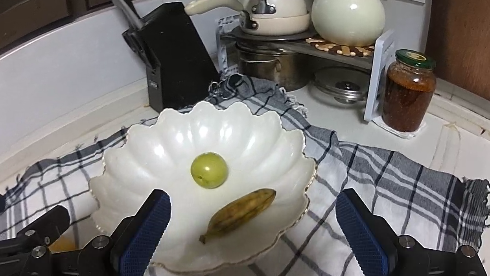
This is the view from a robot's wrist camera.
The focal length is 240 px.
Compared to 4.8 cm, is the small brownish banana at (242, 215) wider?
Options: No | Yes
No
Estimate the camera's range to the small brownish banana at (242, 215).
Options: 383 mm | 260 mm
260 mm
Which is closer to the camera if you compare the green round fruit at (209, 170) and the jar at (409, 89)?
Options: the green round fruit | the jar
the green round fruit
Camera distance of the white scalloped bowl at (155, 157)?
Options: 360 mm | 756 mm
360 mm
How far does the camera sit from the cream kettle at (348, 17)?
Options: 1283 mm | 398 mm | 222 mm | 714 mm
398 mm
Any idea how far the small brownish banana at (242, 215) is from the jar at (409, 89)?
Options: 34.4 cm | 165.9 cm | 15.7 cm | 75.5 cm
34.4 cm
